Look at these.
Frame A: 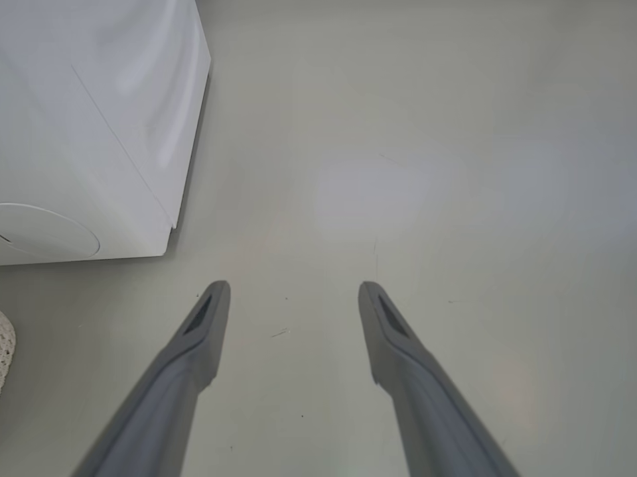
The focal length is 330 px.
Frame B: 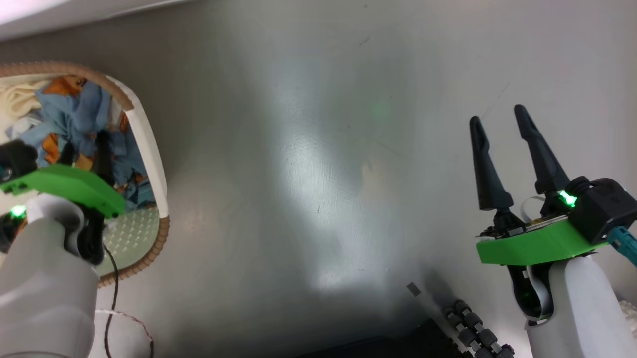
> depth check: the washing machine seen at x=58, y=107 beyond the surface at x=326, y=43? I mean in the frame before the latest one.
No
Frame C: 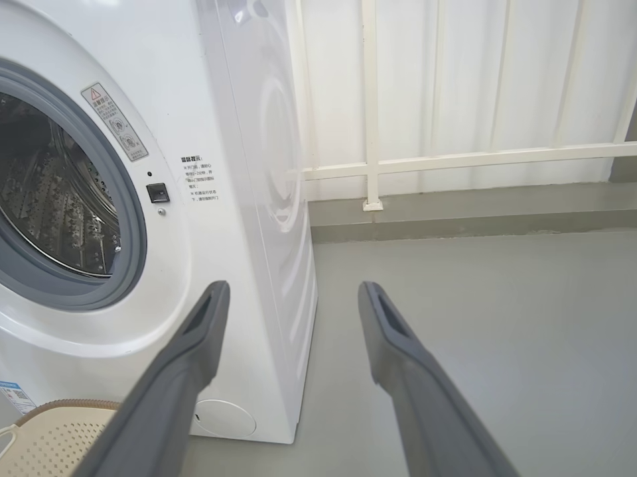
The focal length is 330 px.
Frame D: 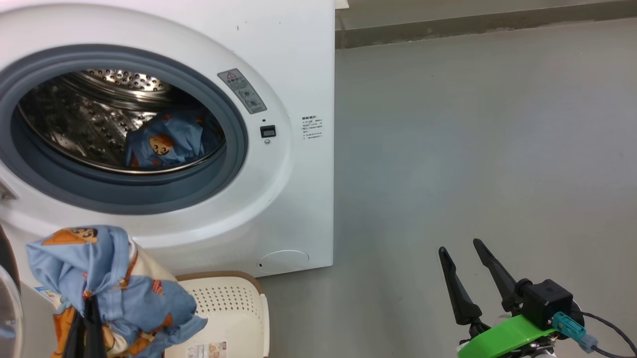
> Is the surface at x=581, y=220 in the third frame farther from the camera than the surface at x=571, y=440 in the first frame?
Yes
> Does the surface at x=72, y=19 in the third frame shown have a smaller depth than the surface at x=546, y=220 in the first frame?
Yes
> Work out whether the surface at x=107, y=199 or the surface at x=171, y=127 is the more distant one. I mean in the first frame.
The surface at x=171, y=127
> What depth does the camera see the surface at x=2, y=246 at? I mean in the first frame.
29.3 centimetres
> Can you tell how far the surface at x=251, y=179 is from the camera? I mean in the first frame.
42.5 centimetres
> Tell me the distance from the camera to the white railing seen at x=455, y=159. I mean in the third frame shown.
107.9 centimetres
